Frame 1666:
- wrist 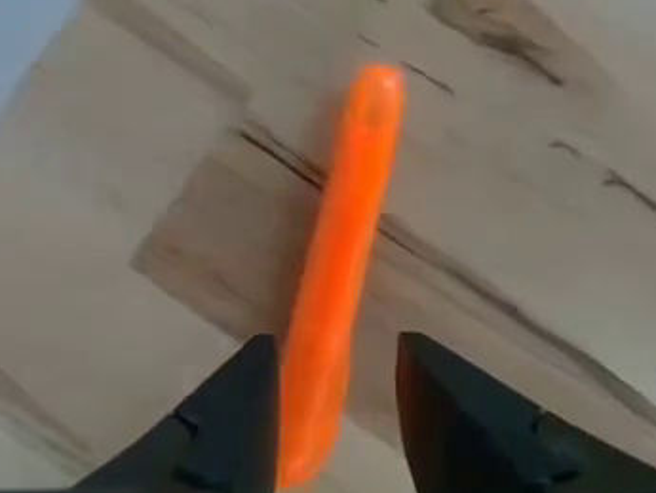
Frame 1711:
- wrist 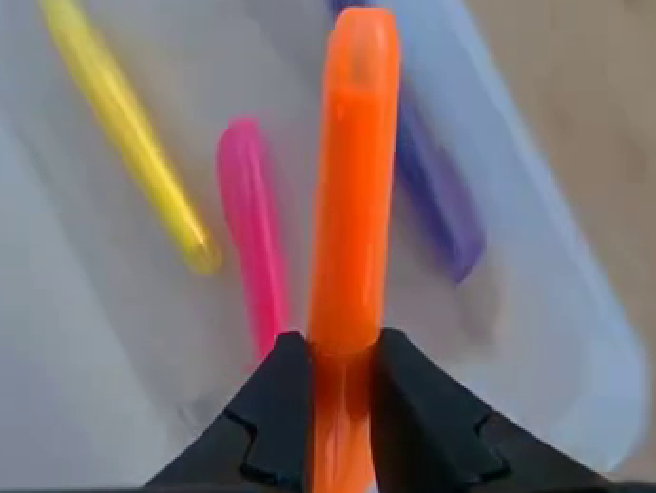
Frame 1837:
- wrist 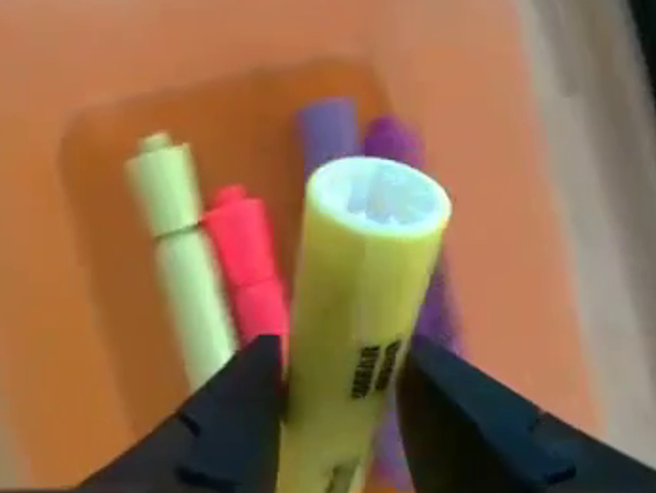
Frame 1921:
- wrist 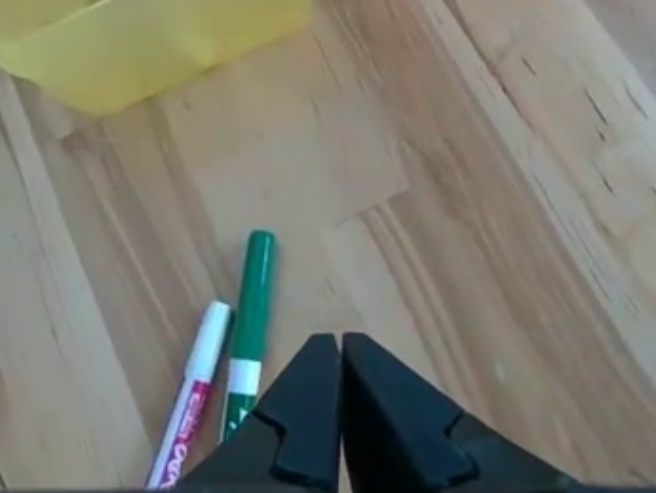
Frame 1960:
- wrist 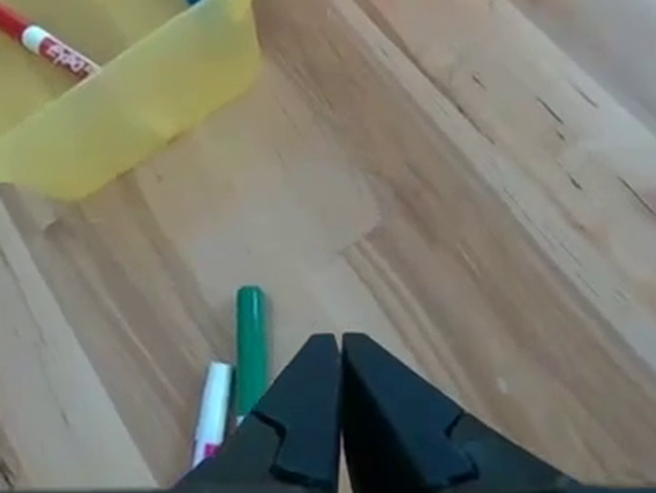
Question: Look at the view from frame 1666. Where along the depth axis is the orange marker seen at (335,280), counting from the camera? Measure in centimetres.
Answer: around 12.0cm

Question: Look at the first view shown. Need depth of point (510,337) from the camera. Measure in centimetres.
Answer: around 13.4cm

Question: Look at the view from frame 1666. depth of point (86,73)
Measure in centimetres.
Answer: around 11.4cm

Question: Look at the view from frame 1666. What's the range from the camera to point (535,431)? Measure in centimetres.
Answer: around 7.1cm

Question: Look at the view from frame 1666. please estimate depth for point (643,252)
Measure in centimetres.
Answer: around 13.1cm

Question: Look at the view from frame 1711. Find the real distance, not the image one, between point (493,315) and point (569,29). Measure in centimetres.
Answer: around 7.7cm

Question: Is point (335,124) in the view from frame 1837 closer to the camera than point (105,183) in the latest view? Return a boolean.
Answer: true

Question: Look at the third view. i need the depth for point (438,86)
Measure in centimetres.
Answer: around 20.1cm

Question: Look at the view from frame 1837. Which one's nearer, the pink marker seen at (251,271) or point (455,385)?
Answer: point (455,385)

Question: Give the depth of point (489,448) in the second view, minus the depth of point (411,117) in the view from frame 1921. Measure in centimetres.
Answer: -17.5cm

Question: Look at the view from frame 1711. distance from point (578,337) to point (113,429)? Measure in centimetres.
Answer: around 13.8cm

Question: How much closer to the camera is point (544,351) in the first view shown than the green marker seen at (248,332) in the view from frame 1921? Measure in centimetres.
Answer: 7.8cm

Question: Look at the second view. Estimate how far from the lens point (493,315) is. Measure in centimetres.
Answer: around 17.1cm

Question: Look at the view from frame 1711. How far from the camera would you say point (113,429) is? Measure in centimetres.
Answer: around 18.5cm

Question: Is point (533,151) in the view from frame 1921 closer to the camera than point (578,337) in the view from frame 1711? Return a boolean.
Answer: false

